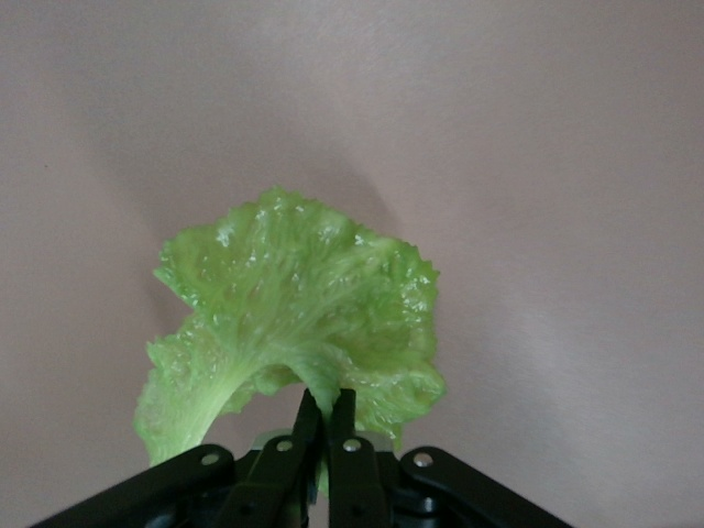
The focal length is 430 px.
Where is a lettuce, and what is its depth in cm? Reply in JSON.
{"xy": [296, 319], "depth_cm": 14.7}
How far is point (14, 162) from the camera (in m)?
0.233
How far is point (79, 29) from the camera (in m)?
0.215
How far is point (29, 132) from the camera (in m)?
0.229
